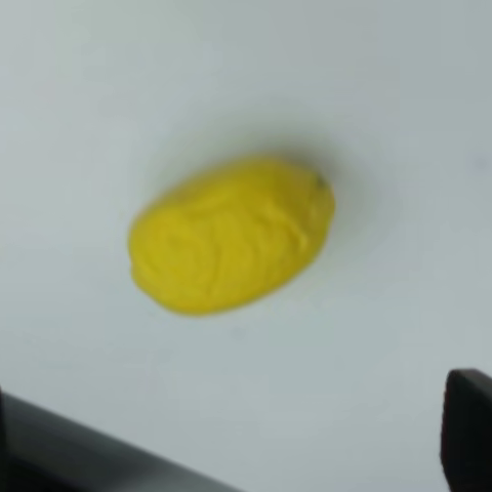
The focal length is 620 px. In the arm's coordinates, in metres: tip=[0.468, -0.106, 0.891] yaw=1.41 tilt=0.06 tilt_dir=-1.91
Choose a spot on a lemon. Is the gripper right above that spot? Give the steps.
Lemon: pixel (231, 236)
Where the gripper would land: (231, 230)
Gap right in the image ≈ -0.001 m
Gap up in the image ≈ -0.003 m
Image right, in the arm's axes = (cos(yaw), sin(yaw)) = (cos(1.41), sin(1.41)) = (0.160, 0.987)
Image up, in the arm's axes = (-sin(yaw), cos(yaw)) = (-0.987, 0.160)
Move = gap right · image right + gap up · image up = -0.001 · (0.160, 0.987) + (-0.003) · (-0.987, 0.160) = (0.003, -0.001) m
Goal = tip + move = (0.468, -0.106) + (0.003, -0.001) = (0.471, -0.107) m
Length of the move = √(0.003² + (-0.001)²) = 0.003 m
Lined up (within 0.02 m)? 0.003 < 0.02, so yes
